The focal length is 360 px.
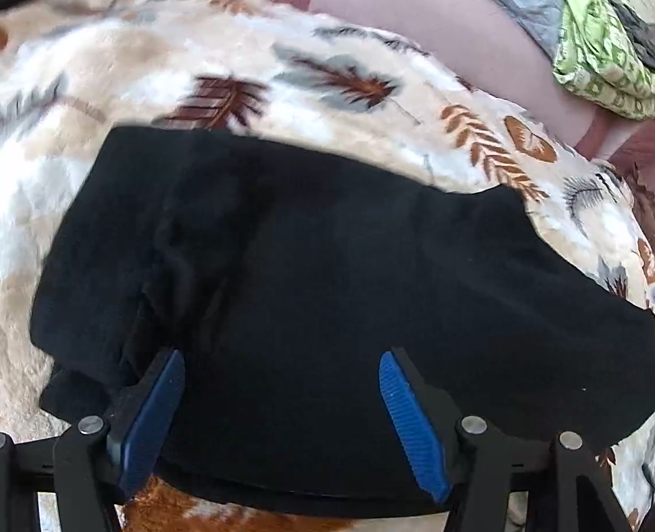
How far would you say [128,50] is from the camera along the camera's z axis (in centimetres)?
19.0

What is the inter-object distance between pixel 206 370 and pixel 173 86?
0.197 m

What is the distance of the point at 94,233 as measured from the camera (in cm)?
10.3

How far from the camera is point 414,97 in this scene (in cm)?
34.5

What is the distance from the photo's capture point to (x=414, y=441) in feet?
0.267

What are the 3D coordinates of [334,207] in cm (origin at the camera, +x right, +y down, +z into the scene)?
(0.3, -2.8, 17.1)

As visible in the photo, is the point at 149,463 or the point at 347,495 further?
the point at 347,495

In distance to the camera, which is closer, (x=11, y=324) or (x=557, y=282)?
(x=11, y=324)

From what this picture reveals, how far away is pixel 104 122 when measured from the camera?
0.162m

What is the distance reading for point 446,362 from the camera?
159mm

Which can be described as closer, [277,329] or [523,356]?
[277,329]

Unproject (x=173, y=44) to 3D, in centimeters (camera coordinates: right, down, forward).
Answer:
(-12.1, -18.2, 23.0)

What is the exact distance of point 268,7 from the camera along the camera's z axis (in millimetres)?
374

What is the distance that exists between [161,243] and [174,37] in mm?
231

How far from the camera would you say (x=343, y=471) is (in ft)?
0.383

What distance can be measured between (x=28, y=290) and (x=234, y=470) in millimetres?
106

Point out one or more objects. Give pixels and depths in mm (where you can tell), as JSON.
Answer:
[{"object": "black pants", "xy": [341, 287], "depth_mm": 152}, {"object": "green patterned cloth", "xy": [615, 55]}]

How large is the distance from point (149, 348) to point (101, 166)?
73 millimetres
